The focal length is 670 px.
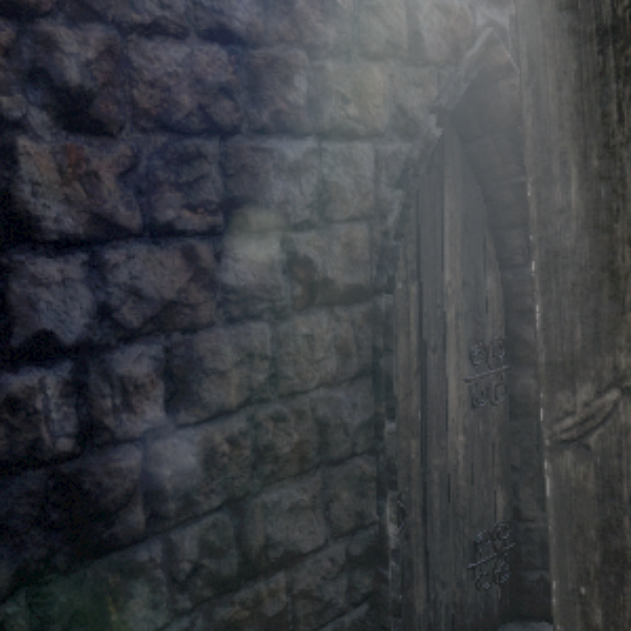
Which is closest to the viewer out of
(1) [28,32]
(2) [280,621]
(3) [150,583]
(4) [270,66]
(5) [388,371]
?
(1) [28,32]

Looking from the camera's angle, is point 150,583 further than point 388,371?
No

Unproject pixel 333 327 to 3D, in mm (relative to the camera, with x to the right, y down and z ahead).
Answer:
(68, 62, 3492)

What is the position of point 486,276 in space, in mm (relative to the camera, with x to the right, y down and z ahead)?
(1159, -268, 4966)

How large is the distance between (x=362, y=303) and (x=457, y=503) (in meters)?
1.94

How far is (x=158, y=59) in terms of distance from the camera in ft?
8.89

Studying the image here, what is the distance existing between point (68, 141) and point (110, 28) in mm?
491

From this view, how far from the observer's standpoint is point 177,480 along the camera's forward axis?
9.36 feet

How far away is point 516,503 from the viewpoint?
17.3 feet

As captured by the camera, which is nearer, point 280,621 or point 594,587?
point 594,587

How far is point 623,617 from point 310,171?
255cm

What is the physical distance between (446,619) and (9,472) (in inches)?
140

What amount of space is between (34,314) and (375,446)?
207 centimetres

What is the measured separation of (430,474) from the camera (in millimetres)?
4617

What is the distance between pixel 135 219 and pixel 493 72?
271cm

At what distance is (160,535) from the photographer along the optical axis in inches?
110

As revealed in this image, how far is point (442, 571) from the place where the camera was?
15.6ft

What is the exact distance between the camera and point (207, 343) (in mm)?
2942

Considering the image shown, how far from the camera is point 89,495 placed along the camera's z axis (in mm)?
2533

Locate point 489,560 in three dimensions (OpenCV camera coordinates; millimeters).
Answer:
(1207, 1770, 5056)

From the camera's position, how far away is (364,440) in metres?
3.70

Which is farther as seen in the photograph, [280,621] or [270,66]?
[280,621]

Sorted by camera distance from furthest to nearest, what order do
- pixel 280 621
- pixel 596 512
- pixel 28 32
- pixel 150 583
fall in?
pixel 280 621 > pixel 150 583 > pixel 28 32 > pixel 596 512
